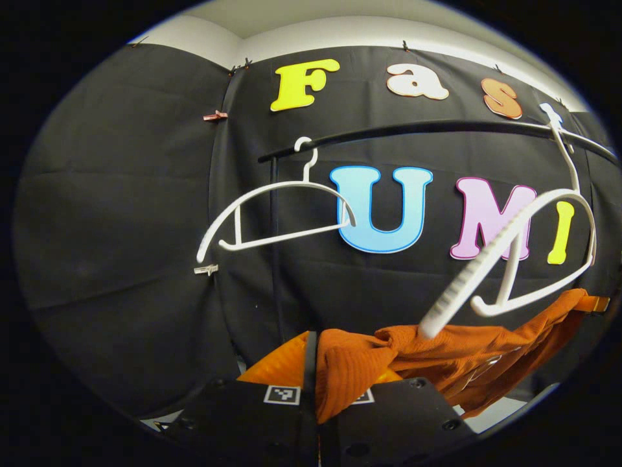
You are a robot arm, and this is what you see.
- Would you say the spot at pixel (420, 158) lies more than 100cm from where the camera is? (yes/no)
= no
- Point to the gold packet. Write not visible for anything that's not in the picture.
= not visible
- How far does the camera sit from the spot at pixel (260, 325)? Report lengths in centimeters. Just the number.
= 87.0
